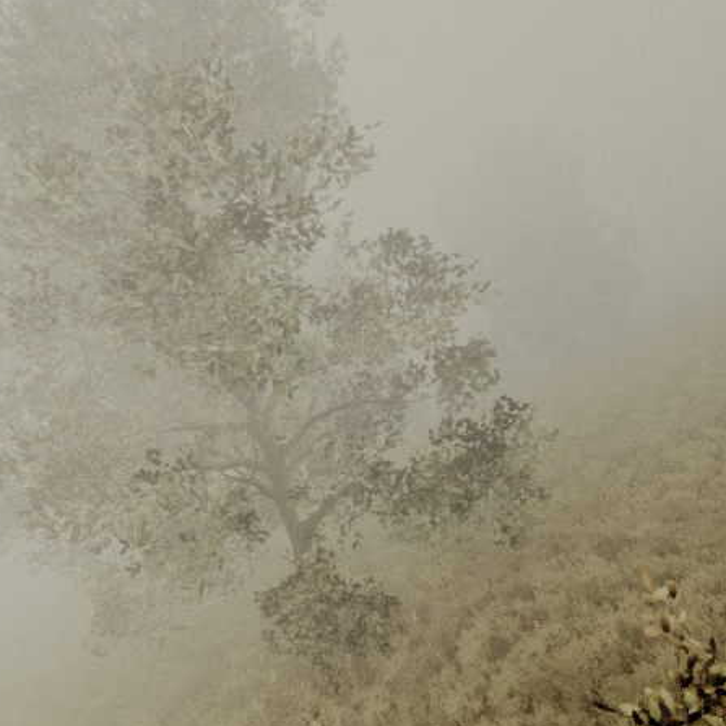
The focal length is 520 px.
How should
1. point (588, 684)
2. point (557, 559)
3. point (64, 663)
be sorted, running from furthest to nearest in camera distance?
point (64, 663) → point (557, 559) → point (588, 684)

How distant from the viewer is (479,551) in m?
13.4

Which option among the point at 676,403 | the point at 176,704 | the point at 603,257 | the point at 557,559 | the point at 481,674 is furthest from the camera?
the point at 603,257

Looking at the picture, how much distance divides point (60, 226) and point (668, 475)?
13110mm

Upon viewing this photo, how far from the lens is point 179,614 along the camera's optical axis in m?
19.1

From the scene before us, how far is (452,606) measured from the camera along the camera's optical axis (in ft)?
36.0

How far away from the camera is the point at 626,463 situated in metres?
14.8

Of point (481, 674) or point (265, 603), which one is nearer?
point (481, 674)

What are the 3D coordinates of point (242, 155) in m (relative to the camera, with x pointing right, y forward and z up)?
(-1.86, 7.81, 3.17)

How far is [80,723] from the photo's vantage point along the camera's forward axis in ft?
43.1

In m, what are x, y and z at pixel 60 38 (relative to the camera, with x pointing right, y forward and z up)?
(-6.03, 9.96, 6.46)

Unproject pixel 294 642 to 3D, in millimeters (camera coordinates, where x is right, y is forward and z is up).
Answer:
(-1275, 9474, -5085)

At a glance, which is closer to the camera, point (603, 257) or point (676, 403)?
point (676, 403)

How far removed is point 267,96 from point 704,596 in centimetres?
1289

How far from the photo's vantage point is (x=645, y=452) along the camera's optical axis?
13.5m

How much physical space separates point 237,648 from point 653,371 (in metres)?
19.2

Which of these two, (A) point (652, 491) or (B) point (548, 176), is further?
(B) point (548, 176)

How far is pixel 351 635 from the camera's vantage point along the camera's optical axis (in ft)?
33.7

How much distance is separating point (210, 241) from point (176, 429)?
24.1 feet

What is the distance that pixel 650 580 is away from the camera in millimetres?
3704

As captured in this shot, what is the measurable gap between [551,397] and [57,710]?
24600mm
